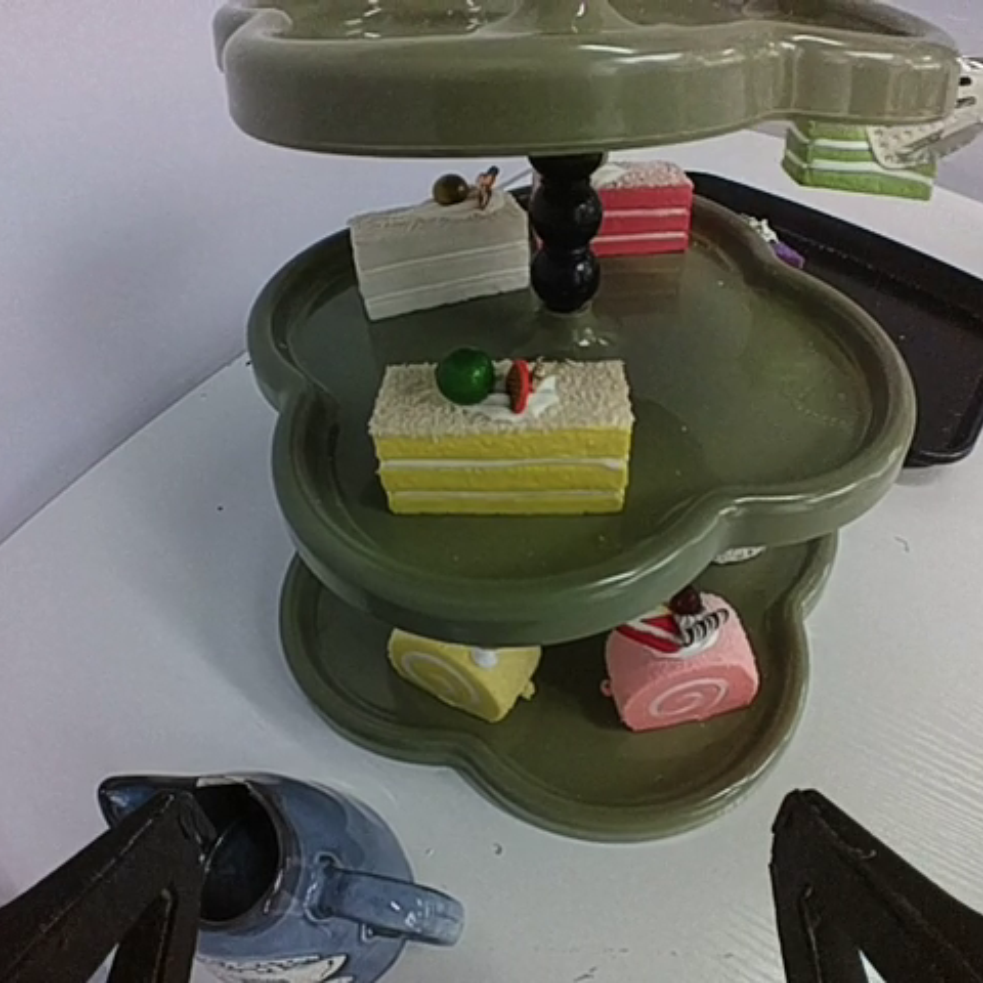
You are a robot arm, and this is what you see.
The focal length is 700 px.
If this image were rotated 180 degrees, which side of the pink roll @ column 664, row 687 would the gripper be on, left or right?
right

Answer false or true: in the wrist camera view, the gripper is to the right of the pink roll.
false

